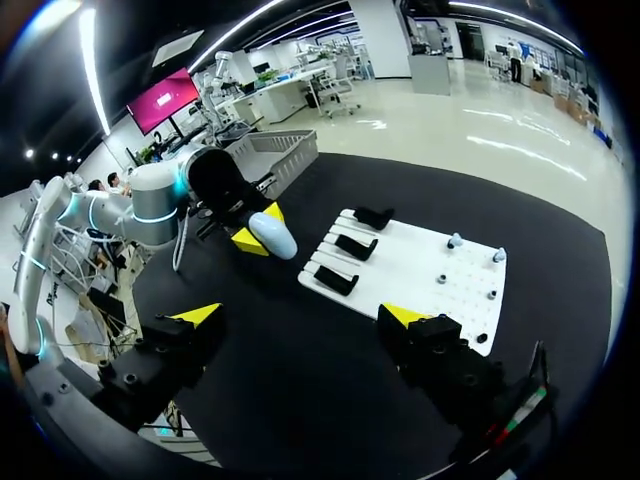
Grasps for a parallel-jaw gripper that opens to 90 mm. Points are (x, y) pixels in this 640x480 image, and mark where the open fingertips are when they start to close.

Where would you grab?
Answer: [[349, 218], [397, 233]]

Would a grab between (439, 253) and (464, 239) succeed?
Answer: Yes

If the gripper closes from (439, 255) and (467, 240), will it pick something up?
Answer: Yes

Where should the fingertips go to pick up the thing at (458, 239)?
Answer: [[434, 242], [473, 251]]

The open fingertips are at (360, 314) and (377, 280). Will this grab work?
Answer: No

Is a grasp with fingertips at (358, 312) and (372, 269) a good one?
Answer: No

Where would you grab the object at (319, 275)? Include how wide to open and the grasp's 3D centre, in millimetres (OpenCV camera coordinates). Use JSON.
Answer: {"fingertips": [[331, 298], [343, 270]], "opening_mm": 46, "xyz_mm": [41, 70, 286]}

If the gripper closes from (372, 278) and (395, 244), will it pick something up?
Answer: No

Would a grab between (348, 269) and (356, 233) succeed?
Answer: Yes

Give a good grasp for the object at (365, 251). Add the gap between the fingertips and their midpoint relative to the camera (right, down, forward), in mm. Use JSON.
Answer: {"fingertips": [[351, 262], [362, 240]], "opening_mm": 41, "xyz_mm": [72, 26, 306]}

